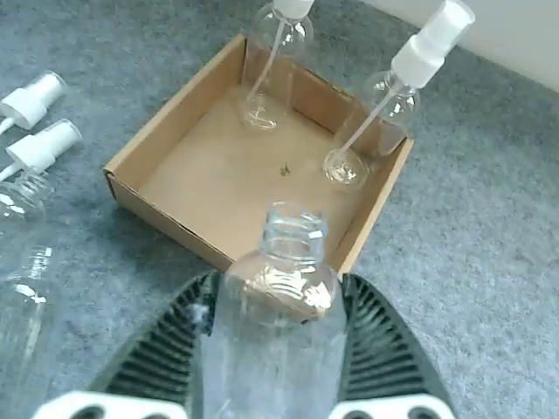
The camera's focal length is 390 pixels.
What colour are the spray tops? White
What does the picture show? A gripper holds a clear bottle without a cap near an open cardboard box with two spray bottles in it, while more bottles and white spray tops lie on a grey surface.
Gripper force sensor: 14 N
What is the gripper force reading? The gripper force sensor reads 14 N.
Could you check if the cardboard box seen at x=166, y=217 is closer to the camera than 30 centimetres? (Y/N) Y
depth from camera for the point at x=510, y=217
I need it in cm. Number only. 33.5
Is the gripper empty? No, it is holding a clear bottle.
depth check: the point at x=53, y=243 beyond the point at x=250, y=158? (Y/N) N
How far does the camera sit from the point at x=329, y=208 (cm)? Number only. 29.7
